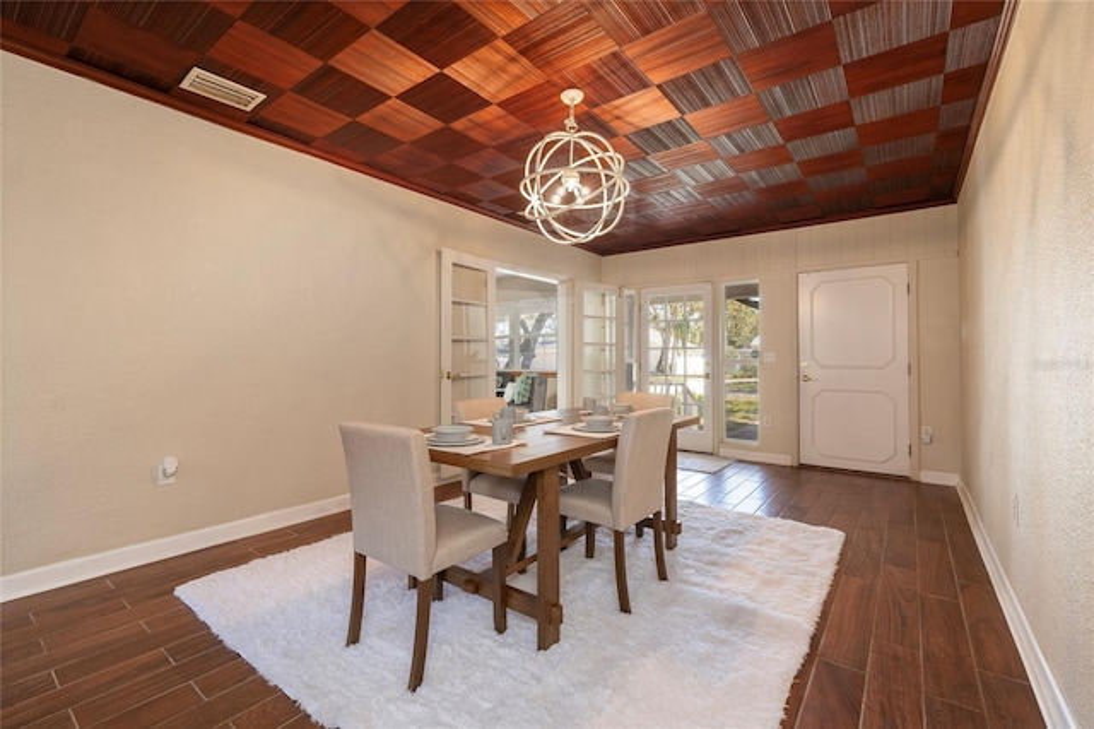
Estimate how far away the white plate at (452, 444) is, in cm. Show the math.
Opposite edges: (427, 443), (485, 440)
Real size ≈ 23.9 cm
Apparent size = √((485 − 427)² + (443 − 440)²) = 58 px
Focal length ≈ 490 px
Depth = focal length × real size / apparent size = 490 × 23.9 / 58 = 201.9 cm
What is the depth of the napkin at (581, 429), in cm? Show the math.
Opposite edges: (545, 427), (619, 433)
Real size ≈ 35.1 cm
Apparent size = √((619 − 545)² + (433 − 427)²) = 74 px
Depth = focal length × real size / apparent size = 490 × 35.1 / 74 = 232.4 cm
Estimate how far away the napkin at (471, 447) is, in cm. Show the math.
Opposite edges: (429, 450), (525, 443)
Real size ≈ 38.1 cm
Apparent size = √((525 − 429)² + (450 − 443)²) = 96 px
Depth = focal length × real size / apparent size = 490 × 38.1 / 96 = 194.5 cm
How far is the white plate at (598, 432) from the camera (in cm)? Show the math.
Opposite edges: (571, 428), (618, 431)
Real size ≈ 22.9 cm
Apparent size = √((618 − 571)² + (431 − 428)²) = 47 px
Depth = focal length × real size / apparent size = 490 × 22.9 / 47 = 238.7 cm
